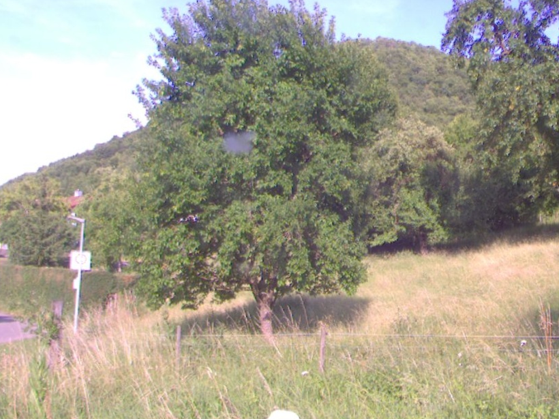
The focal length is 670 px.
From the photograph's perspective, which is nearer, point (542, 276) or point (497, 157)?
point (542, 276)

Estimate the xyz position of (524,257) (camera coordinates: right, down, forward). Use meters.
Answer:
(10.47, 1.90, 27.43)

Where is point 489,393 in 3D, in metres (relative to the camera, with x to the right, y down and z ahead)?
(2.37, 2.01, 7.22)

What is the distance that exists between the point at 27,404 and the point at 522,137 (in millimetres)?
20121

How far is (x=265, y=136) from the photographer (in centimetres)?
1371

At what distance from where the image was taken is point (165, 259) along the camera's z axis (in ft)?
46.0

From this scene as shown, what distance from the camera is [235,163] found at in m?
13.5

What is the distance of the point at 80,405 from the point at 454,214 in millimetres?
28862

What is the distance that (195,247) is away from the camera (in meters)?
13.9

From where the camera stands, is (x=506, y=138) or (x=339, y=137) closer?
(x=339, y=137)

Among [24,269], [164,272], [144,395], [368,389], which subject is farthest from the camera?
[24,269]

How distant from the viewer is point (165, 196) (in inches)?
557

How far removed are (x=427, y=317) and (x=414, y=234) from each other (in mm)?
22938

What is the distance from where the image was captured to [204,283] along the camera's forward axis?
17304 millimetres

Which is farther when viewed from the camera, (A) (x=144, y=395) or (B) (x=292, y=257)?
(B) (x=292, y=257)

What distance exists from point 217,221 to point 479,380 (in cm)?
682

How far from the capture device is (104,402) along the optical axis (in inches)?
299

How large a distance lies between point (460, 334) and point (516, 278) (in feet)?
24.7

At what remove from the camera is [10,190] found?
70.4 m

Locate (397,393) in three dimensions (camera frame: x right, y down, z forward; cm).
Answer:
(130, 196, 723)

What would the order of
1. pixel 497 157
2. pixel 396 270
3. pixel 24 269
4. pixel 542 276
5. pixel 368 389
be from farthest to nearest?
pixel 24 269
pixel 396 270
pixel 497 157
pixel 542 276
pixel 368 389

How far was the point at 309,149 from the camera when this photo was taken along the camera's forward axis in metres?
15.0

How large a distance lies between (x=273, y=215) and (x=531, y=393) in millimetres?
7035
